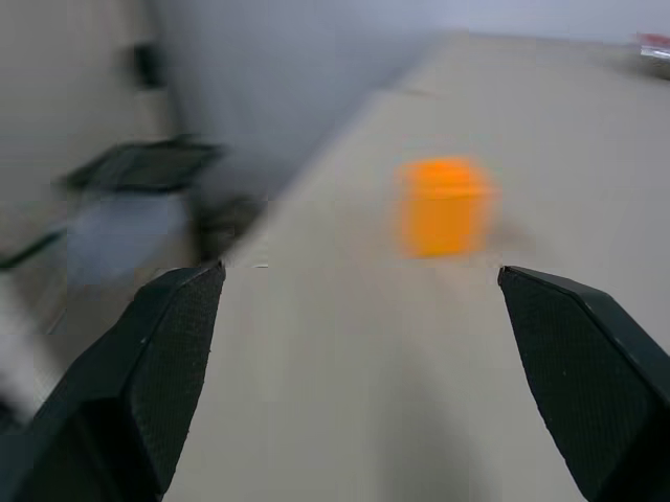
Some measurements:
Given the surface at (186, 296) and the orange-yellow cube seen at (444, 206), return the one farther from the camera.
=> I think the orange-yellow cube seen at (444, 206).
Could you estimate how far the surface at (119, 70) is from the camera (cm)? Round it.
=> Looks like 79 centimeters.
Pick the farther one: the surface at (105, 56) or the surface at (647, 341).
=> Farther: the surface at (105, 56)
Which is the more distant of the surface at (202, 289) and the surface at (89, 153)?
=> It would be the surface at (89, 153).
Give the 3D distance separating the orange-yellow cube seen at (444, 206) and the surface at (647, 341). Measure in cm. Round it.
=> About 14 centimeters.
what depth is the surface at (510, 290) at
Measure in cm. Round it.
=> Looks like 10 centimeters.
